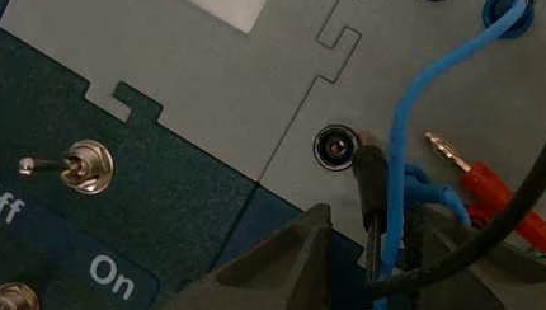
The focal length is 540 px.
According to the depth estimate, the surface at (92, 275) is 18.4 centimeters from the camera.
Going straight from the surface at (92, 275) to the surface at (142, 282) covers 1.7 centimeters.
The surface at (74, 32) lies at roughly 17.7 centimeters from the camera.
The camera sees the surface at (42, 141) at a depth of 18.3 centimeters.
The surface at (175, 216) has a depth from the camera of 17.4 centimeters.
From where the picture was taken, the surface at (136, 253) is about 17.9 centimeters away.
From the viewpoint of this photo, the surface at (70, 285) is 18.6 centimeters away.
